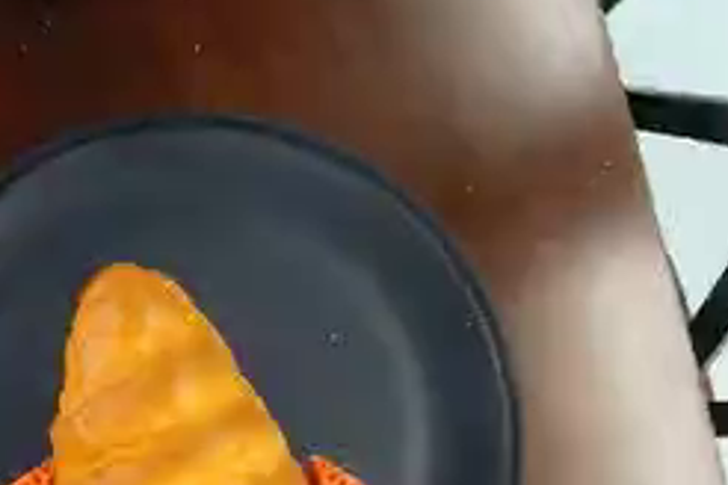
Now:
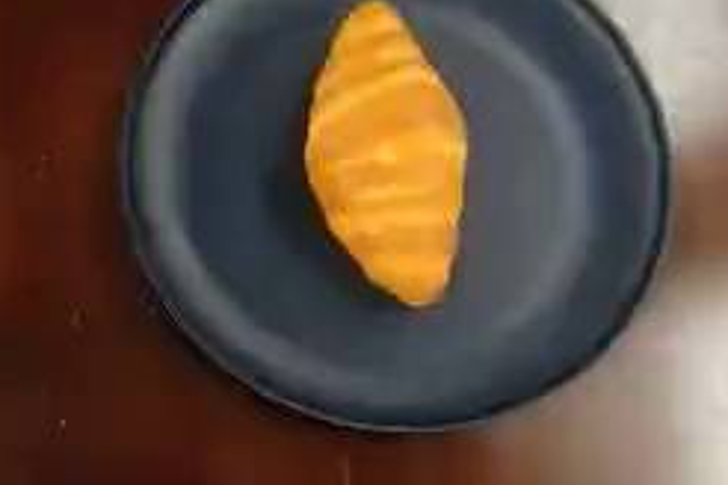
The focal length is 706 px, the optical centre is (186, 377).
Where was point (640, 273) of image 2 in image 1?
out of view
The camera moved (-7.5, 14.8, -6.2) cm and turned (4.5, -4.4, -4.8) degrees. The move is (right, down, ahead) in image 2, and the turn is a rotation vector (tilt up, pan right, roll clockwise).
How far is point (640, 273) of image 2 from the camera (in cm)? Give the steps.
In image 1: out of view, so can't triangulate
Depth ≈ 32.4 cm
